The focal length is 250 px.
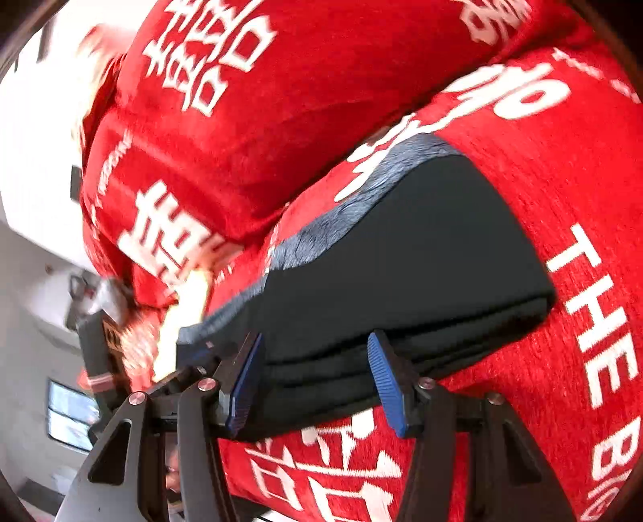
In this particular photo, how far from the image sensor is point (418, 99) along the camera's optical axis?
27.9 cm

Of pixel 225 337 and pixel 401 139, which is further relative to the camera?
pixel 225 337

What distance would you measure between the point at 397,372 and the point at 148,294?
87.1 centimetres

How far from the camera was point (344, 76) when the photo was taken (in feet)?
0.85

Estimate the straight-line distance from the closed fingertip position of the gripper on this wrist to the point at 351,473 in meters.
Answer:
0.12

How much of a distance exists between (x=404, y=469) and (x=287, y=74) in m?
0.45

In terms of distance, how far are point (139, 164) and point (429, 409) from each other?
2.163 feet

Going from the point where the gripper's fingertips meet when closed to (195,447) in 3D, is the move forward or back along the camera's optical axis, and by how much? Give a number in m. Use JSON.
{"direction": "back", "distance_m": 0.084}

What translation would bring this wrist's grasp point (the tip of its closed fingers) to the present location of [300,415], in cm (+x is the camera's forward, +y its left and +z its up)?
(4.9, 1.3, -7.9)

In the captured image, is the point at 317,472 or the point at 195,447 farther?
the point at 317,472

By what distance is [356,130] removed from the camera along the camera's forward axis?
13.14 inches

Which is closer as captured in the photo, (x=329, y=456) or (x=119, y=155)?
(x=329, y=456)

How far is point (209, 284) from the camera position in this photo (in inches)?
22.98

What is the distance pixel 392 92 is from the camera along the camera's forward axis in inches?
10.72

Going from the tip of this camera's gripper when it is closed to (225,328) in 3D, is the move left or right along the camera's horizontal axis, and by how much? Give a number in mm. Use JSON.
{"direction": "left", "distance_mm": 148}

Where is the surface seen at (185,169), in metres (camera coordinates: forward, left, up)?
(0.431, 0.270, 0.217)

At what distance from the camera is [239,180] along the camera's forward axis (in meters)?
0.42

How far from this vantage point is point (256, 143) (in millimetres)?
355

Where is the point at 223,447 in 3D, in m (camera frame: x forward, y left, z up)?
(0.289, 0.141, -0.265)

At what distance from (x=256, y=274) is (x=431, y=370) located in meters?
0.37

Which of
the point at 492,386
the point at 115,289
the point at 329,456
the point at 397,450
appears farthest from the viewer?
the point at 115,289

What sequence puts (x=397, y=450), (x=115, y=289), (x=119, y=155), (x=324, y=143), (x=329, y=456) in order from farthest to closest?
(x=115, y=289) → (x=119, y=155) → (x=324, y=143) → (x=329, y=456) → (x=397, y=450)

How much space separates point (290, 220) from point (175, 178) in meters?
0.29

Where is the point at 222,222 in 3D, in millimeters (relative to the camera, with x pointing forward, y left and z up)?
(511, 206, 113)

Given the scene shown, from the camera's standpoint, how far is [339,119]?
31.5 cm

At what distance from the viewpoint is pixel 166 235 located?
54.8 centimetres

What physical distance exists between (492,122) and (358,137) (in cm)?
21.9
